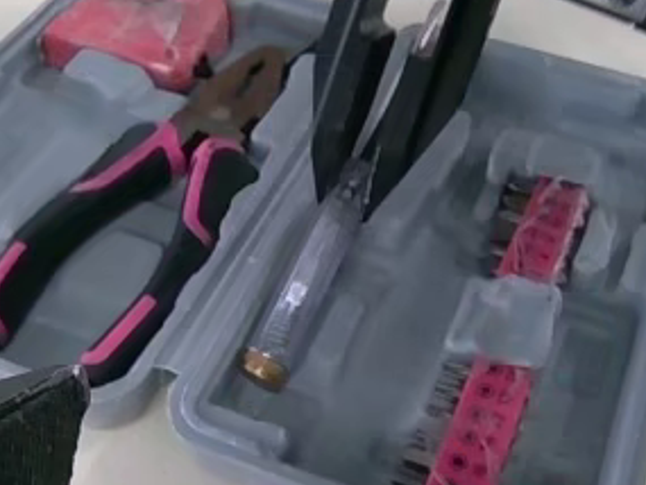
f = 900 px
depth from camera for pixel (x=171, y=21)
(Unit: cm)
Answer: 33.5 cm.
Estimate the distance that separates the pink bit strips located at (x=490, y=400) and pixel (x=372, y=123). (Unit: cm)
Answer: 9.0 cm.
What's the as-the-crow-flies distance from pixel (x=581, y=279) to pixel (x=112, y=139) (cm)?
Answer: 16.0 cm.
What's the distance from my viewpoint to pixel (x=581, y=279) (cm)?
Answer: 26.7 cm.
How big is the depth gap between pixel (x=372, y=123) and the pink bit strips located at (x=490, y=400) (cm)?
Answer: 3.9 cm.
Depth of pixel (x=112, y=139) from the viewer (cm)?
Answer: 30.5 cm.
